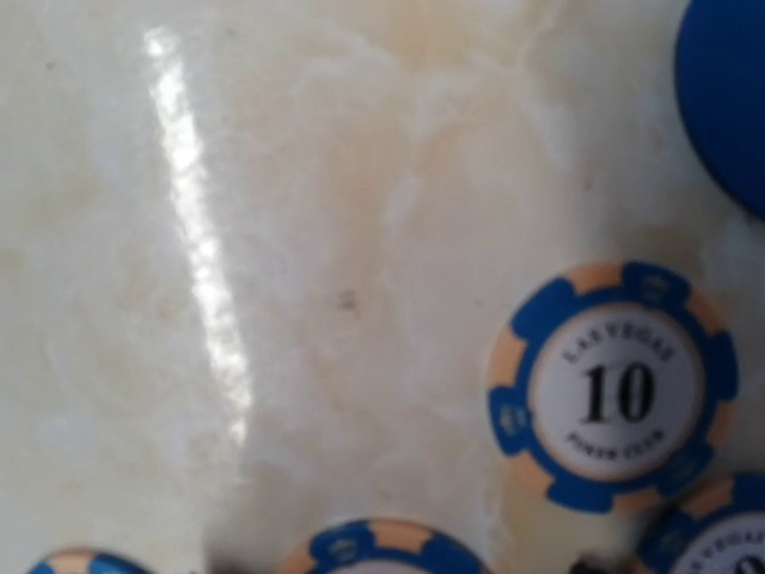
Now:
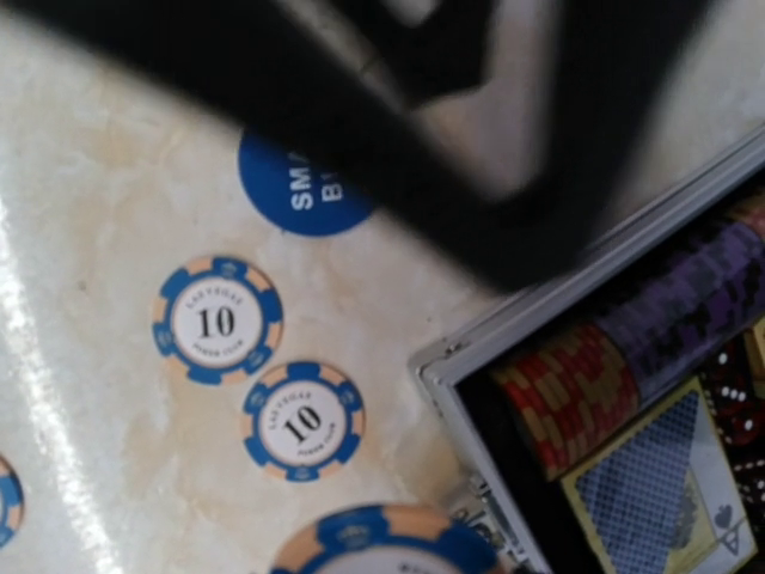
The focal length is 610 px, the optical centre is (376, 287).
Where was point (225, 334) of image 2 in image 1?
[632, 417]
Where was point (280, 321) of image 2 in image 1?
[733, 395]
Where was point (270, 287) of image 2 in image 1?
[723, 328]
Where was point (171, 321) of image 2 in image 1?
[530, 385]
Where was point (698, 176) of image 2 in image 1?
out of view
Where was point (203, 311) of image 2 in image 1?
[597, 370]
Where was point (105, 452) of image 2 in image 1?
out of view
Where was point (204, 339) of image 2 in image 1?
[592, 424]
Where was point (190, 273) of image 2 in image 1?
[578, 290]
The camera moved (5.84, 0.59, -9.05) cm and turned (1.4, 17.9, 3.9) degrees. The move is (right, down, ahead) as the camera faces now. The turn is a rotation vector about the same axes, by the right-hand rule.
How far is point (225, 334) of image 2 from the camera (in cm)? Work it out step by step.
Same point in image 1: (632, 417)
Lens distortion: too large to triangulate
Depth ~ 18.8 cm
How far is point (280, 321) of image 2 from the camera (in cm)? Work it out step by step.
Same point in image 1: (733, 395)
Lens distortion: too large to triangulate
Depth ~ 19.1 cm
